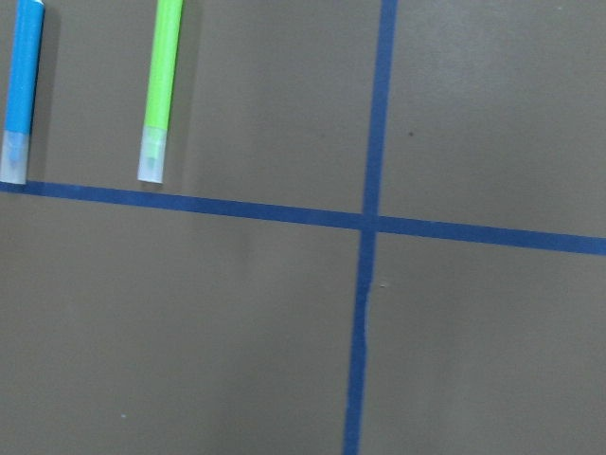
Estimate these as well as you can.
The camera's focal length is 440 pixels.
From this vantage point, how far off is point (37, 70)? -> Around 31.2 centimetres.
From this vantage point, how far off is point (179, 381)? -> Around 28.8 centimetres.
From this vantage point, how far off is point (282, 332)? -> Around 27.9 centimetres.
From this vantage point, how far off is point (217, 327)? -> Around 28.6 centimetres.
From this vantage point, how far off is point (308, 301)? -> Around 27.7 centimetres.
